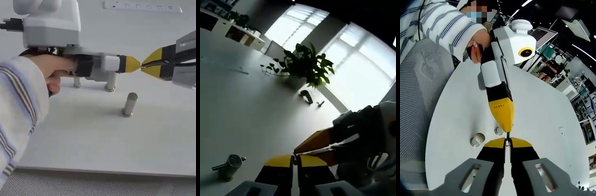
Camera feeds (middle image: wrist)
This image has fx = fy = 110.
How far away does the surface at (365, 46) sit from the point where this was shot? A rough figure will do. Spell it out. two hundred seventeen centimetres
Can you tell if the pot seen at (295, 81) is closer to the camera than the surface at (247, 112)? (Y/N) N
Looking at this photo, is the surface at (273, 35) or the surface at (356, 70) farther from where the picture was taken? the surface at (273, 35)
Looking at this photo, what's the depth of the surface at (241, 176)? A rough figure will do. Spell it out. fifteen centimetres
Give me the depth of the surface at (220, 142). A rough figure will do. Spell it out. seventeen centimetres
